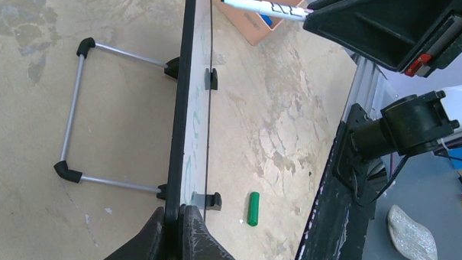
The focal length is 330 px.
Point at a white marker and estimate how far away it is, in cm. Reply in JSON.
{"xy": [285, 11], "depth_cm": 25.6}
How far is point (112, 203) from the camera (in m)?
0.313
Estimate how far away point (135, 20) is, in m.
0.404
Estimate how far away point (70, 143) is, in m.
0.308
